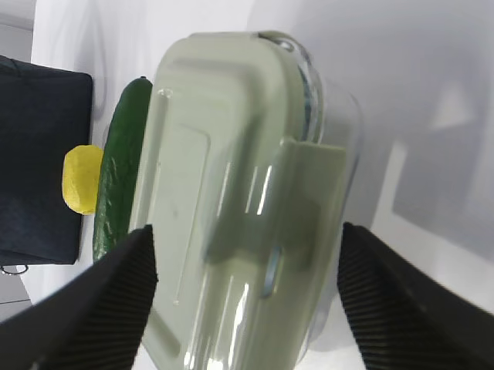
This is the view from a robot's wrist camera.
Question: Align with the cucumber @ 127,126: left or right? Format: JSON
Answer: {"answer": "left"}

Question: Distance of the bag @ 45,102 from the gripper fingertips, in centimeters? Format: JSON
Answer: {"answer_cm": 39.0}

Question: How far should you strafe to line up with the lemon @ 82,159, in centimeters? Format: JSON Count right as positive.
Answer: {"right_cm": -15.3}

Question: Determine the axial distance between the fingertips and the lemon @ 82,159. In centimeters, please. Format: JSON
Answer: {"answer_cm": 24.6}

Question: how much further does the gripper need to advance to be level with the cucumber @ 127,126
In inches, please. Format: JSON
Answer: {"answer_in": 7.1}

